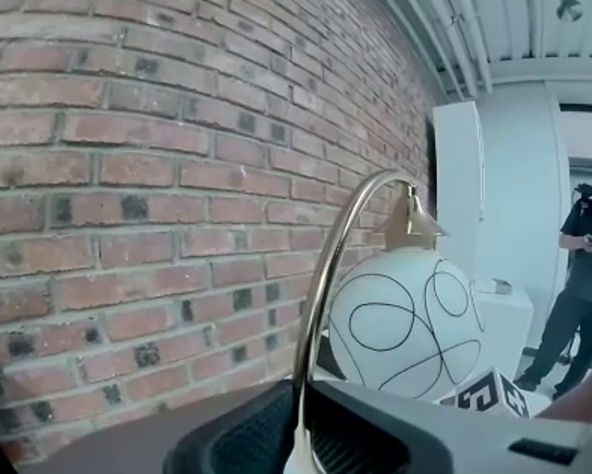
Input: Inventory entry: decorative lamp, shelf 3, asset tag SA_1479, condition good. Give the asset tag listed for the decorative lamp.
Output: SA_1479
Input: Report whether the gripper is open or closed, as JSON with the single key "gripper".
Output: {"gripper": "closed"}
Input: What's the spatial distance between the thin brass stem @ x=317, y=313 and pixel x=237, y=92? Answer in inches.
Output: 18.3 inches
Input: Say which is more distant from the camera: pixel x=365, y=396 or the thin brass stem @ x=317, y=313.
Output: The thin brass stem @ x=317, y=313
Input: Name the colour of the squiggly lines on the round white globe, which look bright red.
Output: They're black, not red.
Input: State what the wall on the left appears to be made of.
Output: The wall appears to be made of reddish bricks with mortar between them.
